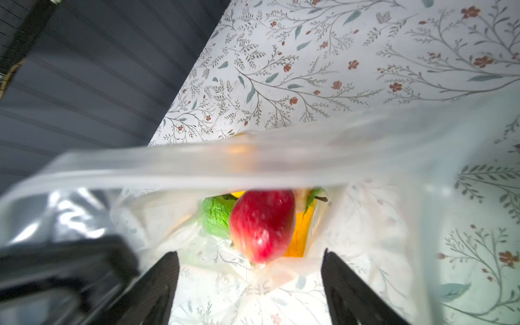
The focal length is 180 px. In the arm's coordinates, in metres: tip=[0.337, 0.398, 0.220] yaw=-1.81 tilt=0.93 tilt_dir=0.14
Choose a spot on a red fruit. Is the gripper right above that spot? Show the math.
Red fruit: at (261, 222)
Where the gripper would land: (285, 251)
Gap right in the image ≈ -0.013 m
Gap up in the image ≈ 0.020 m
Image right, in the arm's axes = (cos(yaw), sin(yaw)) = (cos(-1.81), sin(-1.81)) = (-0.237, -0.972)
Image up, in the arm's axes = (-sin(yaw), cos(yaw)) = (0.972, -0.237)
Move = gap right × image right + gap up × image up = -0.013 × (-0.237, -0.972) + 0.020 × (0.972, -0.237) = (0.023, 0.008) m
Target = tip + move = (0.337, 0.398) + (0.023, 0.008) = (0.360, 0.406) m
Length of the move = √(0.023² + 0.008²) = 0.024 m
Lined up (within 0.02 m)? 0.024 ≥ 0.02, so no
